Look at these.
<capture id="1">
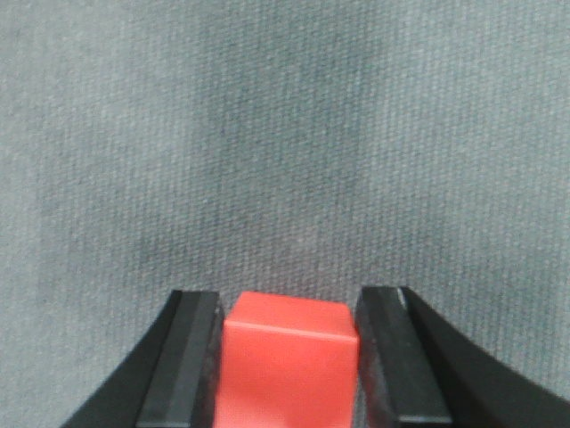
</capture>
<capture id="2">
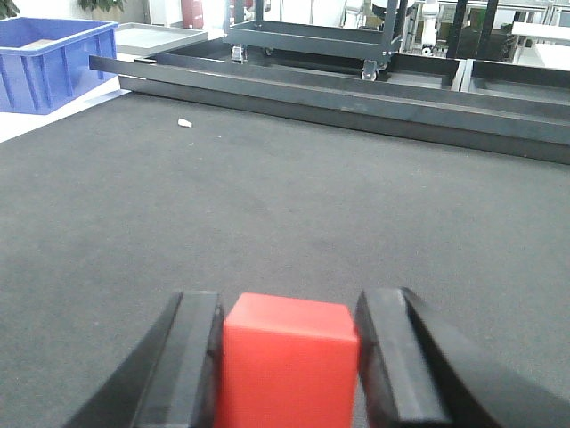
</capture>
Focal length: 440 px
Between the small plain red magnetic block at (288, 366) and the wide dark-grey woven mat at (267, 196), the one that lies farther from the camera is the wide dark-grey woven mat.
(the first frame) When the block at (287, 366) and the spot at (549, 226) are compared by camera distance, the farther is the spot at (549, 226).
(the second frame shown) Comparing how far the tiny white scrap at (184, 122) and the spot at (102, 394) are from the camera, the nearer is the spot at (102, 394).
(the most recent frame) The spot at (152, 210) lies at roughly 26.7 inches from the camera.
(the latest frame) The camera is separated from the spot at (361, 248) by 24.3 inches.
